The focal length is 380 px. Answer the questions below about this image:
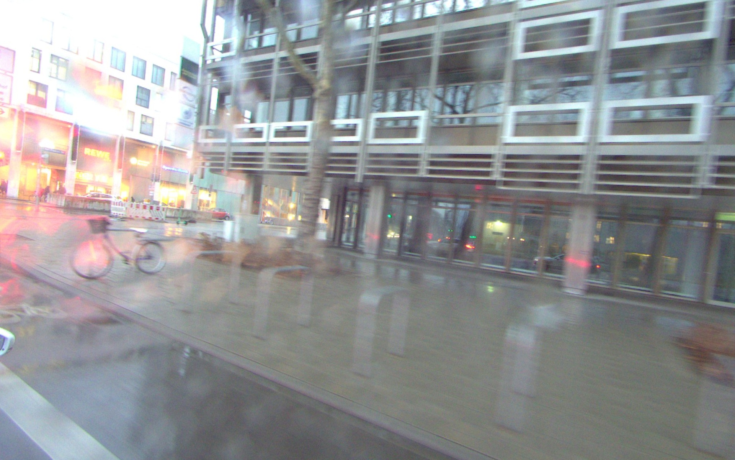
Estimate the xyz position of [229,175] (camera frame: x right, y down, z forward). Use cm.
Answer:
(-666, -296, 1796)

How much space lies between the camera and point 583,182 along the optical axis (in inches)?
438

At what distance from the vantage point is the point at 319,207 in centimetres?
1041

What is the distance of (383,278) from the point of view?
1088 cm

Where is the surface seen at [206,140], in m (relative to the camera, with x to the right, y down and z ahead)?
(-8.14, -4.77, 18.86)

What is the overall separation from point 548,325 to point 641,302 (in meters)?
6.52

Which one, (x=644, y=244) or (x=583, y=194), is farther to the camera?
(x=644, y=244)

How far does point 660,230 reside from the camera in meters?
15.8

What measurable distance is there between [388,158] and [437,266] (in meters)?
4.68

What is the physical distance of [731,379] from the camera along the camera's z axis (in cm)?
514

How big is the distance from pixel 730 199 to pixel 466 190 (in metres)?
7.73

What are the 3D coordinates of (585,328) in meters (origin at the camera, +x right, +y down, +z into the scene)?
(4.28, 1.67, 7.46)

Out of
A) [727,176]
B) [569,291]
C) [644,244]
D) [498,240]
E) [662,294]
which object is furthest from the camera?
[498,240]

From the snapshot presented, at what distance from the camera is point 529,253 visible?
103ft

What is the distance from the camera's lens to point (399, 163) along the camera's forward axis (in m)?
14.6

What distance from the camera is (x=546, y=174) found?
39.7ft

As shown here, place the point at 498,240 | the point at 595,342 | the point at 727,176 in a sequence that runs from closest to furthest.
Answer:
1. the point at 595,342
2. the point at 727,176
3. the point at 498,240

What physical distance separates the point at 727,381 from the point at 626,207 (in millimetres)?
9897

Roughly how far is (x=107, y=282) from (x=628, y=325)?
34.1 feet

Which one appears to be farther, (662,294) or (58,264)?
(662,294)

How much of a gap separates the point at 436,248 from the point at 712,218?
1212 cm

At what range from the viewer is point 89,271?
689 centimetres

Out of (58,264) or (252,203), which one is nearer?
(58,264)
